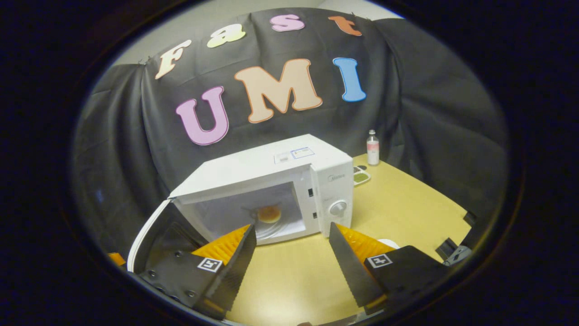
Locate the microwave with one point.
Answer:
(271, 190)

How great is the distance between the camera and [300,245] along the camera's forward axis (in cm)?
34.7

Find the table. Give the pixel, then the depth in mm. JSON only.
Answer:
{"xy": [407, 199], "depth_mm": 365}

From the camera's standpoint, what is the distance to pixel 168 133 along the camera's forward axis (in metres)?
0.512

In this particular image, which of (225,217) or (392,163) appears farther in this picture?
(392,163)

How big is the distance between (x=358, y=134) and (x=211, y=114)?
2.466 feet

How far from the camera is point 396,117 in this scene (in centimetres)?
67.4

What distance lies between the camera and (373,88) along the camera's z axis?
577 mm

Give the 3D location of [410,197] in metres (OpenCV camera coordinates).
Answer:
(0.429, 0.126, 0.365)

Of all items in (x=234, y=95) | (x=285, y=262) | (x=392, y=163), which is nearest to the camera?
(x=285, y=262)

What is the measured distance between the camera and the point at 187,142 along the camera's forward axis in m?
0.566

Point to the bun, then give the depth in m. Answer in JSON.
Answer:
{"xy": [269, 213], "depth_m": 0.430}

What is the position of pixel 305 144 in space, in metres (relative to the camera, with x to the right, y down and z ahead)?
(0.044, -0.069, 0.391)

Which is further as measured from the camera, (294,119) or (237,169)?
(294,119)

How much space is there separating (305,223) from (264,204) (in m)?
0.186

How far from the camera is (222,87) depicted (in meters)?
0.507

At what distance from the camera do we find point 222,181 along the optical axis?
27.8 cm

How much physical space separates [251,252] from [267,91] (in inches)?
25.15

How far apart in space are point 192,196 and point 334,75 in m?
0.768

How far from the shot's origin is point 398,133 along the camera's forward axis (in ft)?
2.368
